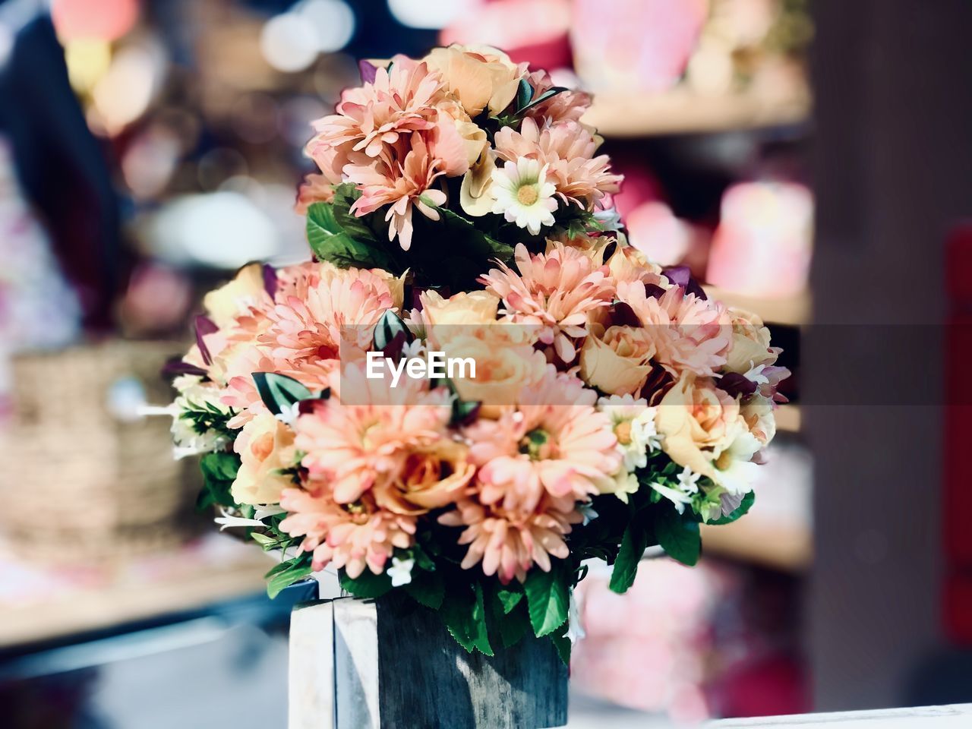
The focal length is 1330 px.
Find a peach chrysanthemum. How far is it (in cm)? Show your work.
Position in the image: (368, 431)
Edge pixels: (304, 465), (448, 392)
Apparent span = √((448 − 304)² + (465 − 392)²) = 161 px
Actual span ≈ 7.7 cm
Depth = focal length × actual span ÷ apparent span = 1330 × 7.7 ÷ 161 = 63.6 cm
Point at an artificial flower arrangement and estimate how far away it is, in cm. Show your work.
Position in the image: (541, 342)
Edge pixels: (308, 148), (634, 575)
Apparent span = √((634 − 308)² + (575 − 148)²) = 537 px
Actual span ≈ 27.8 cm
Depth = focal length × actual span ÷ apparent span = 1330 × 27.8 ÷ 537 = 68.9 cm
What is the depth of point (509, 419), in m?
0.641
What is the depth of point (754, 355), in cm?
70.9
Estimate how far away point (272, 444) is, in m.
0.671
